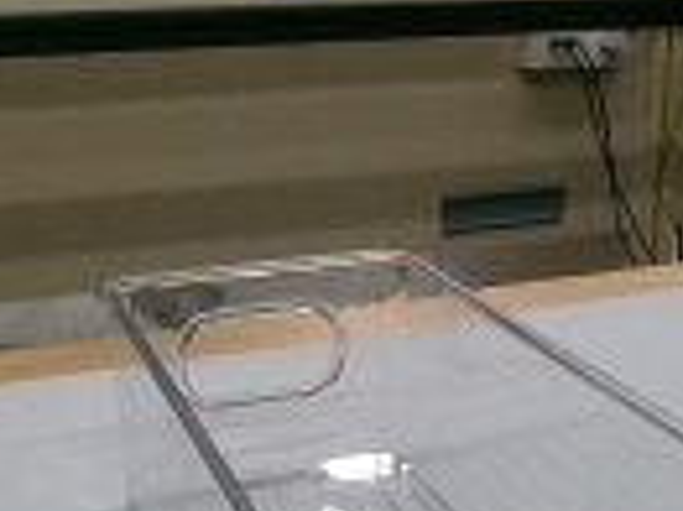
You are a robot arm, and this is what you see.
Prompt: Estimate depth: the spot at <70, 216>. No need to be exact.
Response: That's 1.51 metres.

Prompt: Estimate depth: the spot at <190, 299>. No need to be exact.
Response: That's 0.34 metres.

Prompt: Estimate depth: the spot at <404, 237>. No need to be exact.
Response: That's 1.70 metres.

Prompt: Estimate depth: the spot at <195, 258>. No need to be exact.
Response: That's 1.59 metres.

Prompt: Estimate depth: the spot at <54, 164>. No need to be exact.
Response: That's 1.48 metres.

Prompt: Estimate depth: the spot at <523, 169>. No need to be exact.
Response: That's 1.72 metres.

